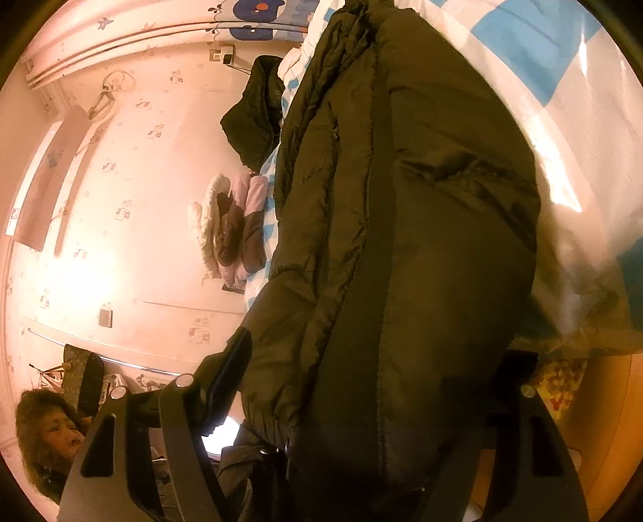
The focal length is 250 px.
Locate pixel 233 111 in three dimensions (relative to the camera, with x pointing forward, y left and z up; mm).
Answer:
(968, 439, 754)

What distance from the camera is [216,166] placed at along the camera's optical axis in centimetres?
106.9

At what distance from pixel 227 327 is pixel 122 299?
523 millimetres

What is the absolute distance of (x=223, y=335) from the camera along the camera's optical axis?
3.173 ft

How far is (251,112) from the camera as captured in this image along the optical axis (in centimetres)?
91.9

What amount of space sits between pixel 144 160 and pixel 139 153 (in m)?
0.08

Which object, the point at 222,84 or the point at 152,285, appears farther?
the point at 222,84

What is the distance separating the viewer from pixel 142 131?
0.98 meters

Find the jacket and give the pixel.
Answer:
(402, 241)

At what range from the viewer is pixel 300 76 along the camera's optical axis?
0.68 m

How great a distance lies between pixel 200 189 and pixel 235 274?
525 mm

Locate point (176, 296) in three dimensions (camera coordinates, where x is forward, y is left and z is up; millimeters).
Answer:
(924, 632, -120)

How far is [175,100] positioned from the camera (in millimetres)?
1063

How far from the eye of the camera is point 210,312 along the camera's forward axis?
0.96 metres

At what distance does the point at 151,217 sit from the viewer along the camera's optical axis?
93.8 cm

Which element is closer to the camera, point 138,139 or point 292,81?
point 292,81

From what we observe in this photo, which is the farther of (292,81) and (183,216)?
(183,216)

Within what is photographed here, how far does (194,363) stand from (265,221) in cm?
68.2
